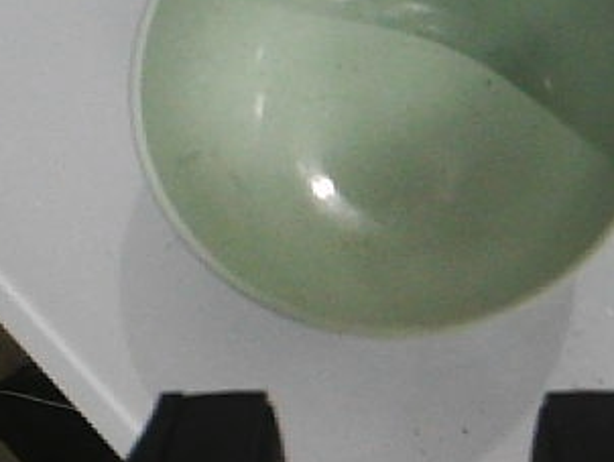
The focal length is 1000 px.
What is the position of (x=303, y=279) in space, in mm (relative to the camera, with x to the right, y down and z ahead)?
(-1, 13, 260)

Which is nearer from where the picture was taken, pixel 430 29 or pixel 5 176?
pixel 430 29

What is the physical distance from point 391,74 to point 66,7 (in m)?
0.111

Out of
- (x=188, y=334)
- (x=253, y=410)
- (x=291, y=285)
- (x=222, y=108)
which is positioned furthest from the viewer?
(x=188, y=334)

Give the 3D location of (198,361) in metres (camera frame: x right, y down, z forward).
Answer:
(-0.032, 0.039, 0.302)

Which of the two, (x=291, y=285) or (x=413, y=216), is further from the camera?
(x=413, y=216)

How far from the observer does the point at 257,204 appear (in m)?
0.282

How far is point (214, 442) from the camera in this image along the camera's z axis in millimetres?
102

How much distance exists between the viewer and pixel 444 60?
0.294 meters

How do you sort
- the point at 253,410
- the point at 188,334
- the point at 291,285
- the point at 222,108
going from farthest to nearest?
1. the point at 188,334
2. the point at 222,108
3. the point at 291,285
4. the point at 253,410

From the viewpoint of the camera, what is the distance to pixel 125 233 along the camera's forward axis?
1.027ft

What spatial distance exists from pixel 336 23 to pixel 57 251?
110 mm

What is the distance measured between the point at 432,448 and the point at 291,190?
0.278 feet

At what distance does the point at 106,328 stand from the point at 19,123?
2.85 inches

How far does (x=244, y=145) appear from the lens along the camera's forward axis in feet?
0.944

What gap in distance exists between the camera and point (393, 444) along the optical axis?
11.41 inches

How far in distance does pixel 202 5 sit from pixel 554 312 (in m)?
0.133

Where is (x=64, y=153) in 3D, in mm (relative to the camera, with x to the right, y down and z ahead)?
(-76, -24, 321)

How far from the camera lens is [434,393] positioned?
0.291m

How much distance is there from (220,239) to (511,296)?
74mm

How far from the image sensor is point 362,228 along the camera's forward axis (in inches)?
11.50

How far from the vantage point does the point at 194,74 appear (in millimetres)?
271

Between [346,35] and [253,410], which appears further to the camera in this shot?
[346,35]
